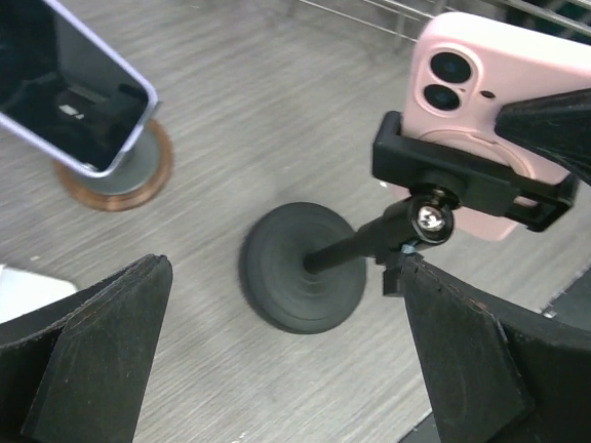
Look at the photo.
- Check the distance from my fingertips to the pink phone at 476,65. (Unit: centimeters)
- 9.8 cm
